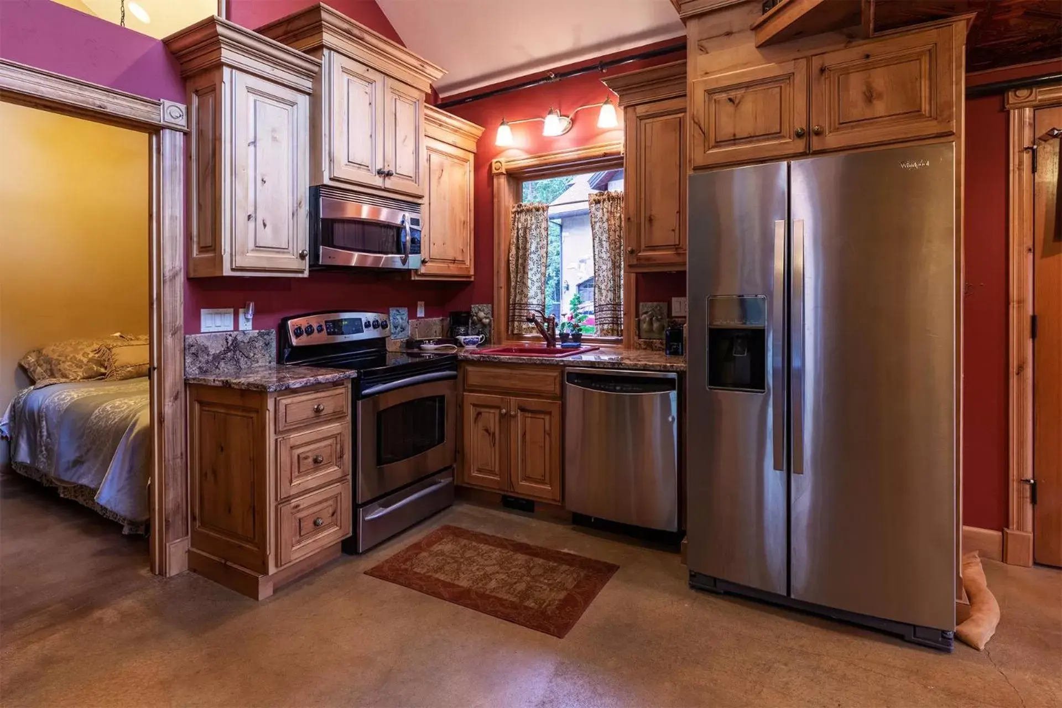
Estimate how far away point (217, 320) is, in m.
2.715
